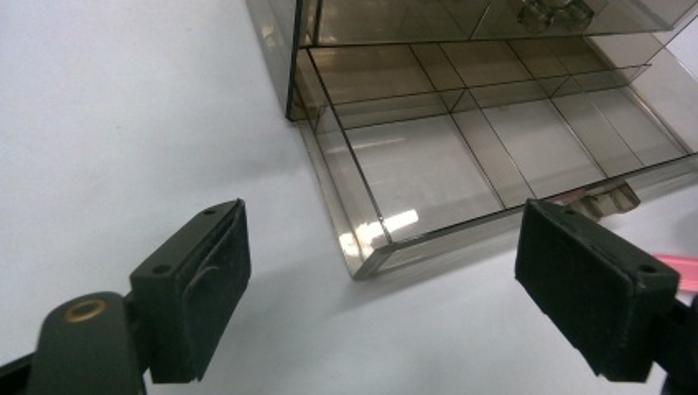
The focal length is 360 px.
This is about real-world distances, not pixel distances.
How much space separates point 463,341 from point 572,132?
14.4cm

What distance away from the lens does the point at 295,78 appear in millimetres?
140

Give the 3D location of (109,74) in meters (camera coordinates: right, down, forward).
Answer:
(-0.105, -0.054, 0.155)

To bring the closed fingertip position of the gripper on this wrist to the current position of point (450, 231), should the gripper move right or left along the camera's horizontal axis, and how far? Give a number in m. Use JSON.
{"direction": "right", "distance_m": 0.023}

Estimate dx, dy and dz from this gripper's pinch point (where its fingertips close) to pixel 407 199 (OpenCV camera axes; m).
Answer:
(0.016, -0.007, 0.042)

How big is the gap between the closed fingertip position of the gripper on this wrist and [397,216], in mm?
38

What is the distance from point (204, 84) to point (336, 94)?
6.1 cm

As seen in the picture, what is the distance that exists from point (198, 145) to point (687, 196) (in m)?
0.255

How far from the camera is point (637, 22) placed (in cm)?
19.0

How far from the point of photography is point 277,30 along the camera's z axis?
145mm

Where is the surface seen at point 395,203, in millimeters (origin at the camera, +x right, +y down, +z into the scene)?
(20, 2, 153)

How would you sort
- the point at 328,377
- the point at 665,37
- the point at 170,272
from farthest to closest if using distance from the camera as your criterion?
the point at 665,37 → the point at 328,377 → the point at 170,272

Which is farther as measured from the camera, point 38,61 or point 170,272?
point 38,61

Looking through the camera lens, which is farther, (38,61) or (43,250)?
(38,61)

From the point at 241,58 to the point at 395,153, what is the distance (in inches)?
3.56

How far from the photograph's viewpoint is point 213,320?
7.3cm

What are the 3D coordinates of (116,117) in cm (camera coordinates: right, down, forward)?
(-9.6, -3.3, 14.5)

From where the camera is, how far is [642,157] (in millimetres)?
206

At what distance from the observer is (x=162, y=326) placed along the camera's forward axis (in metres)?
0.062

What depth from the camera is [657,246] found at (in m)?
0.174

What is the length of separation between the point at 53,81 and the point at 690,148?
343 millimetres

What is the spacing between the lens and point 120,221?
0.125m

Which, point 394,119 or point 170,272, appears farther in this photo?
point 394,119

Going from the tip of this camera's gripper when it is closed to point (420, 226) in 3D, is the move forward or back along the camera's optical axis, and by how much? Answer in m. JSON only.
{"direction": "forward", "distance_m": 0.037}

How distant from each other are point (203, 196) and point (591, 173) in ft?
0.635

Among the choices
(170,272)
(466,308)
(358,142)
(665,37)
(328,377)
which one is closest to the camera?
(170,272)

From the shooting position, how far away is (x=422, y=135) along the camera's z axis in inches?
6.93
